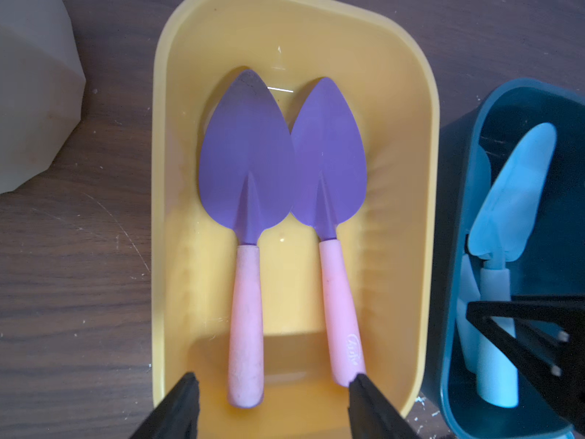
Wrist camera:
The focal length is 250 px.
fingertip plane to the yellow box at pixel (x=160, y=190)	2.0 in
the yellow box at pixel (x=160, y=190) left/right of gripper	Left
